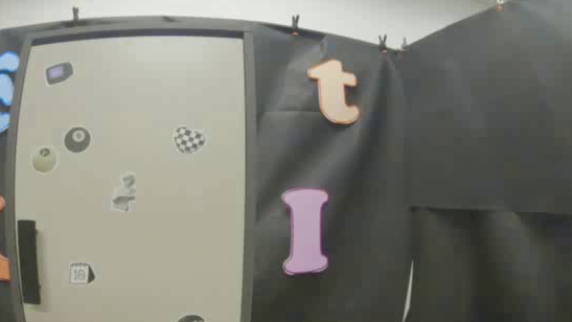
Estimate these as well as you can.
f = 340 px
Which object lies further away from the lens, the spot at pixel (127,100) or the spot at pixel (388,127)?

The spot at pixel (388,127).

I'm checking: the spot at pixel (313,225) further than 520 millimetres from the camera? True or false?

True.

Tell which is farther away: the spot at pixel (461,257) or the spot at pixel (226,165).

The spot at pixel (461,257).

